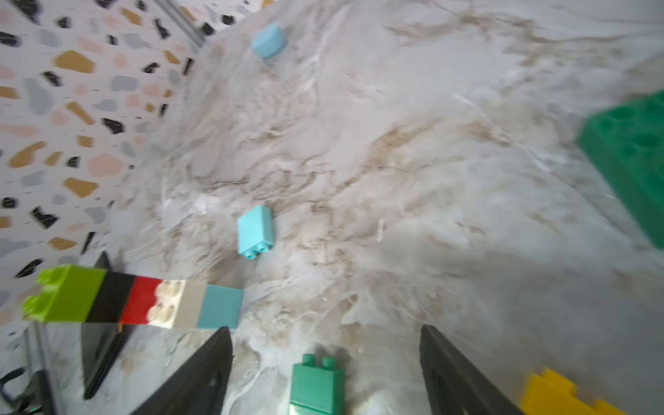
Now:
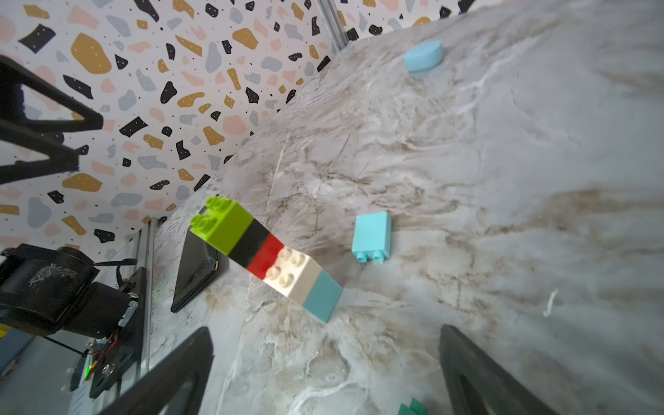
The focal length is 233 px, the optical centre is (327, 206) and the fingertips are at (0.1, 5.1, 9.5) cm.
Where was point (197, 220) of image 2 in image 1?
[28, 303]
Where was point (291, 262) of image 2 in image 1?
[169, 294]
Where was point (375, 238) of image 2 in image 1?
[255, 232]
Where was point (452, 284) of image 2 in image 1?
[321, 245]
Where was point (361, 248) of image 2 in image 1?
[246, 247]
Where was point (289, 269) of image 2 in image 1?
[170, 301]
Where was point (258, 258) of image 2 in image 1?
[131, 306]
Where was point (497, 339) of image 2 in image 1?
[353, 274]
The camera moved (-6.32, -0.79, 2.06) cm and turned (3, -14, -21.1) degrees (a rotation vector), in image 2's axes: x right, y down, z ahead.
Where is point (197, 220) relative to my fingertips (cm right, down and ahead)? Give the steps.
In image 1: (28, 303)
Lens distortion: small
With the camera's turn undone = (28, 303) rotated by (-3, 14, 21.1) degrees = (130, 212)
Parallax in x = 130 - 197 = -67 px
Pixels from centre = 130 - 327 = -197 px
Depth = (focal length * move right - pixels from centre * move ahead) / parallax = (233 * (-6.32) - (-197) * 2.06) / (-67) = (-1472.56 - (-405.82)) / (-67) = -1066.74 / (-67) = 15.9 cm
Right of the camera = (x - centre x) * depth / focal length = (197 - 327) * 15.9 / 233 = -8.9 cm
Down from the camera = (y - centre y) * depth / focal length = (220 - 206) * 15.9 / 233 = 1.0 cm
From the fingertips = (right, down, depth) - fingertips = (-8.9, 1.0, 15.9) - (0.1, 5.1, 9.5) = (-9.0, -4.1, 6.4) cm
Is that point where the fingertips would close? no
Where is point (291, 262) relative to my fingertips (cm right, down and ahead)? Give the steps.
In image 1: (169, 294)
Lens distortion: small
With the camera's turn undone = (169, 294) rotated by (-3, 14, 21.1) degrees = (219, 249)
Parallax in x = 219 - 291 = -72 px
Pixels from centre = 219 - 327 = -108 px
Depth = (focal length * move right - pixels from centre * move ahead) / parallax = (233 * (-6.32) - (-108) * 2.06) / (-72) = (-1472.56 - (-222.48)) / (-72) = -1250.08 / (-72) = 17.4 cm
Right of the camera: about -2.6 cm
Down from the camera: about 3.9 cm
From the fingertips = (right, down, depth) - fingertips = (-2.6, 3.9, 17.4) - (0.1, 5.1, 9.5) = (-2.7, -1.2, 7.9) cm
Is that point where the fingertips would close? no
